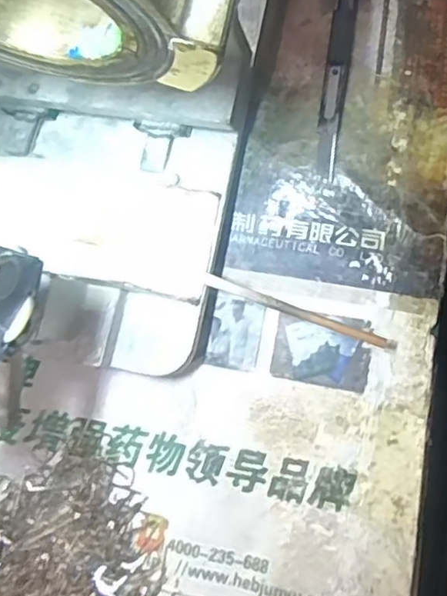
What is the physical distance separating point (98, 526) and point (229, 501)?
0.058 metres

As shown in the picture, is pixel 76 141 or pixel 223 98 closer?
pixel 223 98

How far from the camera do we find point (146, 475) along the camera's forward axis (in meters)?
0.300

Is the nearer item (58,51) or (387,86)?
(58,51)

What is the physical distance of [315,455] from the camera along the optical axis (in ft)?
0.924

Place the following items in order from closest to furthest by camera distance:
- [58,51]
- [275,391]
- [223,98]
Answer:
1. [58,51]
2. [223,98]
3. [275,391]

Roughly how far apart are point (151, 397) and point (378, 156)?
0.521 feet

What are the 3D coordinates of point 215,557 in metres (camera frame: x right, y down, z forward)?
(-0.001, 0.106, 0.289)

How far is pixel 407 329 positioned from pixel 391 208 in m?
0.058

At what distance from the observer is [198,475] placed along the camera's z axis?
0.961 feet

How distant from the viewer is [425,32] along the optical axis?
278mm

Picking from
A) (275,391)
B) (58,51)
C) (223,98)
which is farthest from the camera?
(275,391)

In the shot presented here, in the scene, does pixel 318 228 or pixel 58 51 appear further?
pixel 318 228

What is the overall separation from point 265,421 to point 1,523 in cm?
12.4

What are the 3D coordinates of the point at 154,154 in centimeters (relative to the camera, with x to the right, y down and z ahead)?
(-3.3, -7.0, 28.2)

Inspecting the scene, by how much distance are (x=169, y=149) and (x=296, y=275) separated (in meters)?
0.087

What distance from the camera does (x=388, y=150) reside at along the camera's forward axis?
27.7 cm

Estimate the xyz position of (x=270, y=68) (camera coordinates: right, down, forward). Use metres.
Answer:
(0.024, -0.123, 0.295)

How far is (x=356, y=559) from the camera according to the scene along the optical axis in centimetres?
27.3

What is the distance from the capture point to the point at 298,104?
11.47 inches

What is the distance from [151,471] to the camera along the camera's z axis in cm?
30.0

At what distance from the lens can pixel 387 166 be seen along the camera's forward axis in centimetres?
27.8

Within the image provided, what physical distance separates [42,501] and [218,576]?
0.281ft
